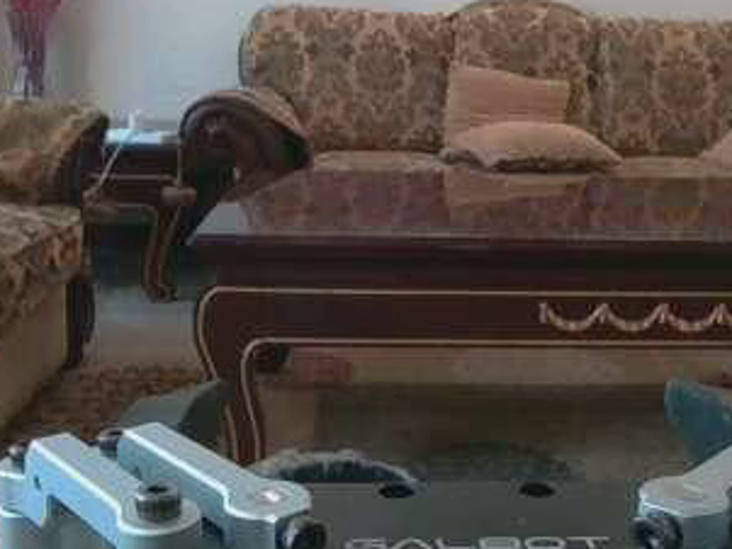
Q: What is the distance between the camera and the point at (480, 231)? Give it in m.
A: About 1.739 metres
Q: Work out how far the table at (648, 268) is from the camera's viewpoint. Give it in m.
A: About 1.735 metres
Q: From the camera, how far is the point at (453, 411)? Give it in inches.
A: About 90.2 inches
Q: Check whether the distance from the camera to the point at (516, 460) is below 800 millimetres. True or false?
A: False
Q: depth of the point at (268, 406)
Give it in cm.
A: About 229.7 centimetres
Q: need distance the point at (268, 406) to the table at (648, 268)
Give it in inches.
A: About 38.7 inches
